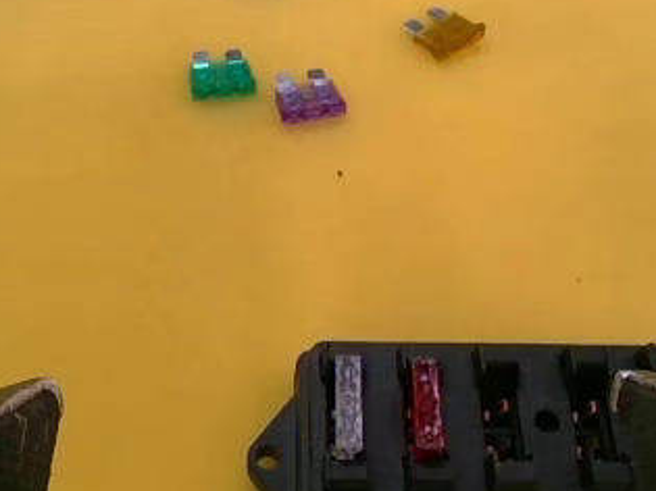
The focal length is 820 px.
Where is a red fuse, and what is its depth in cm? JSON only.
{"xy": [425, 375], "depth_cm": 17.4}
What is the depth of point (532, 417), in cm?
17.2
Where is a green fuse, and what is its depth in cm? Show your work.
Pixel: (213, 80)
Edges: (190, 74), (250, 74)
Size in the image = 250 − 190 = 60 px
Real size ≈ 1.9 cm
Distance = focal length × real size ÷ size in the image = 820 × 1.9 ÷ 60 = 26.0 cm
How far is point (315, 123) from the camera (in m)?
0.256
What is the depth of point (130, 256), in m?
0.231
